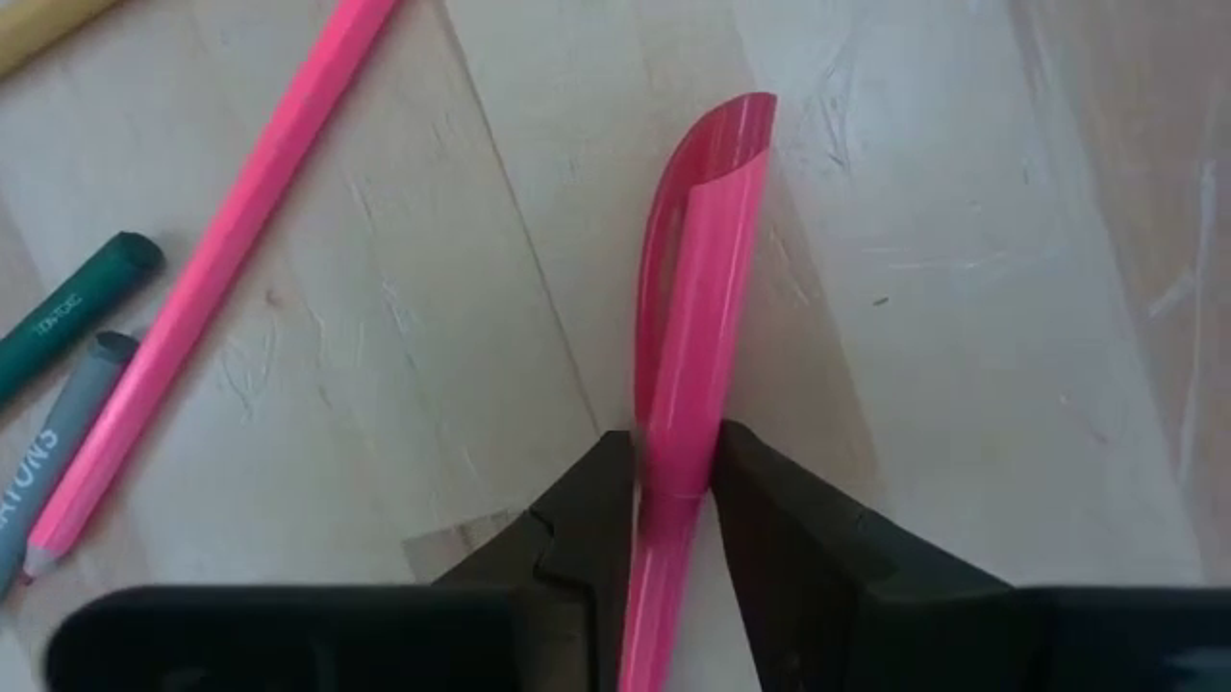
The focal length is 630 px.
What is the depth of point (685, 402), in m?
0.094
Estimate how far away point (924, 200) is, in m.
0.089
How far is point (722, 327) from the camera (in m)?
0.092
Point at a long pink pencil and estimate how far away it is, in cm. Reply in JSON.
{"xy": [222, 279], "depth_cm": 10.1}
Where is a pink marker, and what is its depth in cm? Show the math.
Location: (689, 356)
Edges: (635, 381), (725, 397)
Span in pixels = √((725 - 635)² + (397 - 381)²) = 91 px
True span ≈ 1.4 cm
Distance from the camera = focal length × true span / span in pixels = 630 × 1.4 / 91 = 9.7 cm
